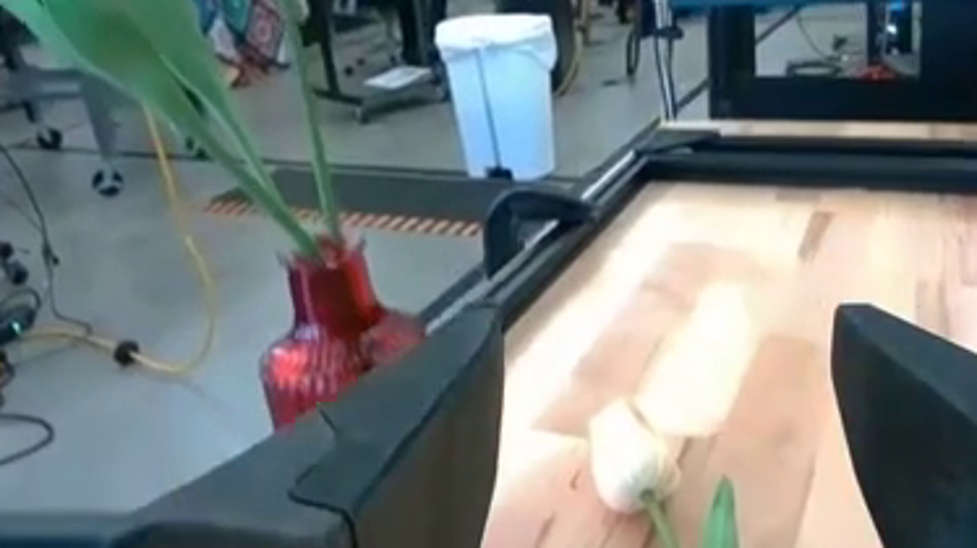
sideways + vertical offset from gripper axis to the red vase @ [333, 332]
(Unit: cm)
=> Left: 10.0 cm, down: 8.9 cm.
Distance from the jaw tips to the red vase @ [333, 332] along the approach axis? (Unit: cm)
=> 15.8 cm.
